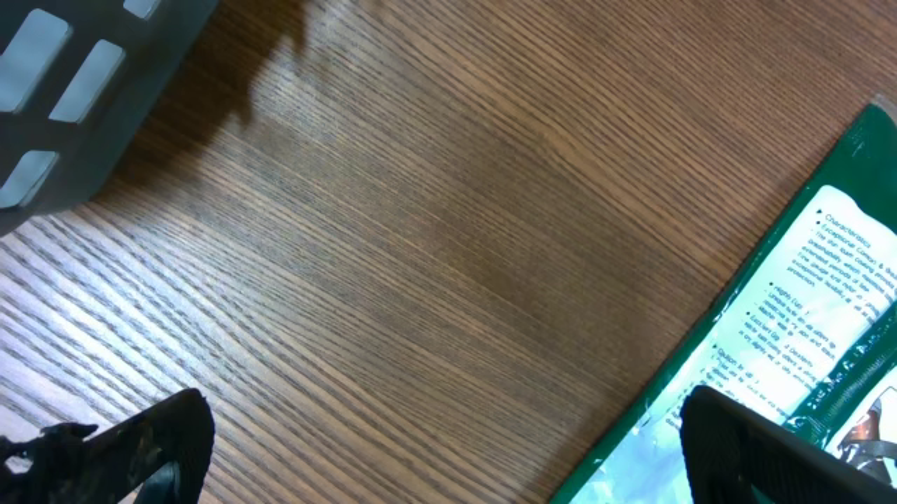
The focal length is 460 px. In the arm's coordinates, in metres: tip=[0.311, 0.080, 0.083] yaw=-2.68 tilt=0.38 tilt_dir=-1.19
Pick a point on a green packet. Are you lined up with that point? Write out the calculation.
Green packet: at (789, 345)
Going straight down, the gripper lands at: (441, 317)
Gap right in the image ≈ 0.140 m
Gap up in the image ≈ -0.009 m
Image right, in the arm's axes = (cos(yaw), sin(yaw)) = (cos(-2.68), sin(-2.68)) = (-0.895, -0.445)
Image up, in the arm's axes = (-sin(yaw), cos(yaw)) = (0.445, -0.895)
Move = gap right · image right + gap up · image up = 0.140 · (-0.895, -0.445) + (-0.009) · (0.445, -0.895) = (-0.129, -0.054) m
New position = tip + move = (0.311, 0.080) + (-0.129, -0.054) = (0.182, 0.026) m
Distance to move = √((-0.129)² + (-0.054)²) = 0.140 m
Lined up (within 0.02 m)? 0.140 ≥ 0.02, so no
